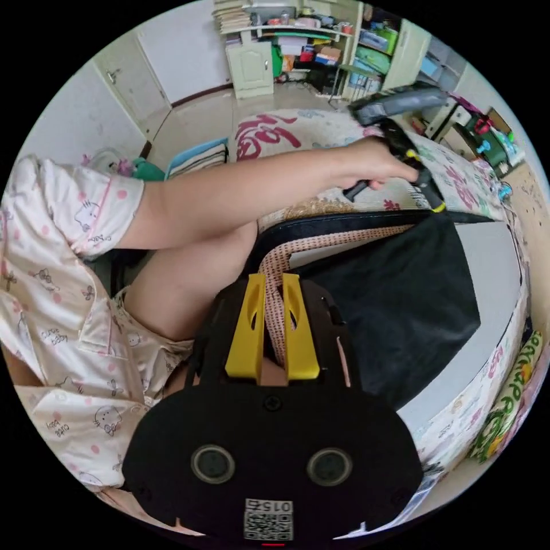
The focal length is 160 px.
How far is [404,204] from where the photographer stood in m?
0.275

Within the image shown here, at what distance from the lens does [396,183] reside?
290 mm
